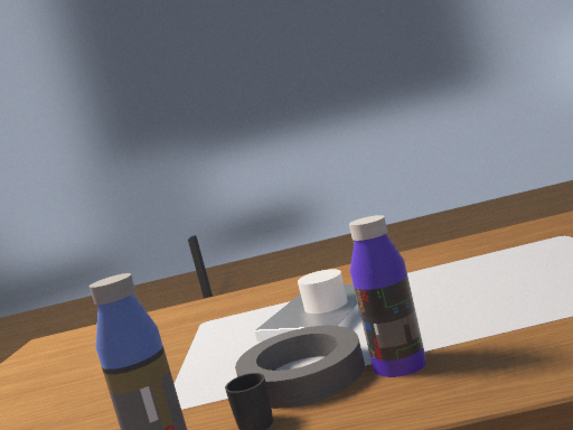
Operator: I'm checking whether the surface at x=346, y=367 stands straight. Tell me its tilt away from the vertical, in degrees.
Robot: 0°.
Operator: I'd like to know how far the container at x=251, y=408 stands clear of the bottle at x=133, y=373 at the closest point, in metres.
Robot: 0.036 m.
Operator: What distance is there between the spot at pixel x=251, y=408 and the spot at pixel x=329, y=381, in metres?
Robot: 0.071 m.
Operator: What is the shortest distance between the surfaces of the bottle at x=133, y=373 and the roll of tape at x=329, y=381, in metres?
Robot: 0.064 m.
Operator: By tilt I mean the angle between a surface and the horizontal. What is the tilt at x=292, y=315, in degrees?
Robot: 0°.
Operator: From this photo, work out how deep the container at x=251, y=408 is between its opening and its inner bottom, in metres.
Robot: 0.029 m.
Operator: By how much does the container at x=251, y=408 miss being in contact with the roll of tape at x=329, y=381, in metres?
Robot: 0.008 m.
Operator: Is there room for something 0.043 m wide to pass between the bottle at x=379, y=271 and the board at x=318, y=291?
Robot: Yes.
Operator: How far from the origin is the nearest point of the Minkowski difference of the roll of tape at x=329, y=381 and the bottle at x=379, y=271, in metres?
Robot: 0.008 m.
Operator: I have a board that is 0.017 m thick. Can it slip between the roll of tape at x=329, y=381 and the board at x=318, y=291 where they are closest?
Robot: Yes.
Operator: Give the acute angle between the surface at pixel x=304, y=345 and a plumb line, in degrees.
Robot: 0°.
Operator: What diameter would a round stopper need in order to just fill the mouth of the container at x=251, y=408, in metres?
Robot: 0.029 m.
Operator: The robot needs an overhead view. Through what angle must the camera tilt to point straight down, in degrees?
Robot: 82°.
